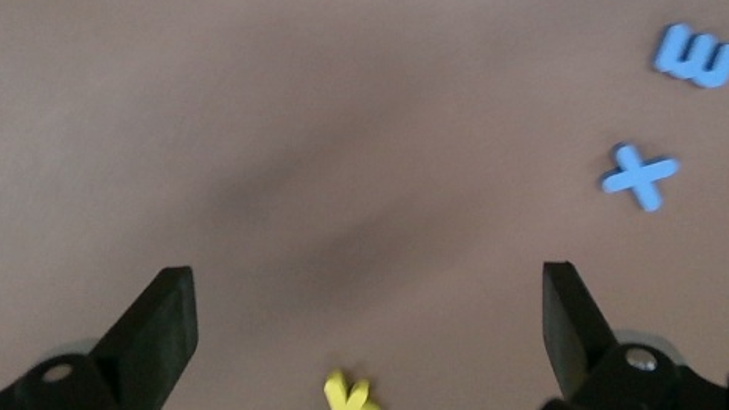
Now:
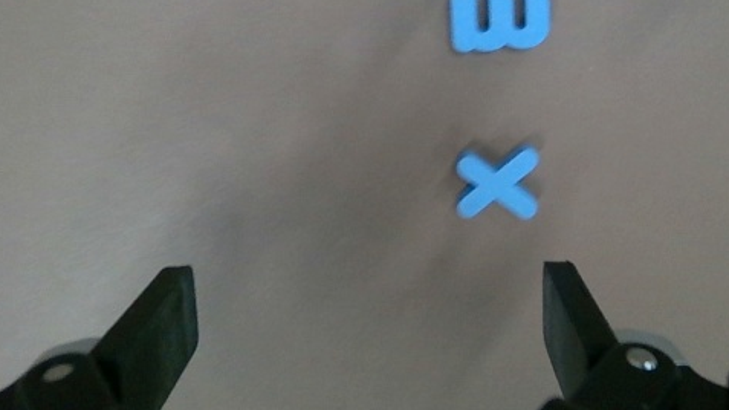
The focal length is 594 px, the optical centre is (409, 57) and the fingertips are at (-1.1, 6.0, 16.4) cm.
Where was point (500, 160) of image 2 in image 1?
[649, 159]
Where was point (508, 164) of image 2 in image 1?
[653, 164]
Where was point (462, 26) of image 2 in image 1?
[666, 52]
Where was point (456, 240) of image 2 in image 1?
[585, 206]
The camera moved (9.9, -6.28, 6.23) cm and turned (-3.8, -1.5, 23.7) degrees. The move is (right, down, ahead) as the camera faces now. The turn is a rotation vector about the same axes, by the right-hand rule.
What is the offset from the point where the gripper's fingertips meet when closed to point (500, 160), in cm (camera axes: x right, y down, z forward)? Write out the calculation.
In image 1: (649, 159)
Lens distortion: small
With the camera's turn undone = (649, 159) rotated by (3.8, 1.5, -23.7) degrees = (679, 12)
Disparity in x = 679 - 500 = 179 px
Pixels from centre = 679 - 409 = 270 px
Depth = (focal length * move right - pixels from centre * move ahead) / disparity = (594 * 9.9 - 270 * 6.23) / 179 = (5880.6 - 1682.1) / 179 = 4198.5 / 179 = 23.5 cm
Right of the camera = (x - centre x) * depth / focal length = (500 - 409) * 23.5 / 594 = 3.6 cm
Down from the camera = (y - centre y) * depth / focal length = (160 - 57) * 23.5 / 594 = 4.1 cm
From the fingertips = (right, down, depth) - fingertips = (3.6, 4.1, 23.5) - (-1.1, 6.0, 16.4) = (4.7, -1.9, 7.1) cm
Would closing now pinch that exact spot? no
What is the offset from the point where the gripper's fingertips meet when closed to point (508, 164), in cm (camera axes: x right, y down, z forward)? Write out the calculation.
In image 1: (653, 164)
Lens distortion: small
With the camera's turn undone = (653, 164) rotated by (3.8, 1.5, -23.7) degrees = (685, 15)
Disparity in x = 685 - 508 = 177 px
Pixels from centre = 685 - 409 = 276 px
Depth = (focal length * move right - pixels from centre * move ahead) / disparity = (594 * 9.9 - 276 * 6.23) / 177 = (5880.6 - 1719.48) / 177 = 4161.12 / 177 = 23.5 cm
Right of the camera = (x - centre x) * depth / focal length = (508 - 409) * 23.5 / 594 = 3.9 cm
Down from the camera = (y - centre y) * depth / focal length = (164 - 57) * 23.5 / 594 = 4.2 cm
From the fingertips = (right, down, depth) - fingertips = (3.9, 4.2, 23.5) - (-1.1, 6.0, 16.4) = (5.0, -1.8, 7.1) cm
Would closing now pinch that exact spot? no
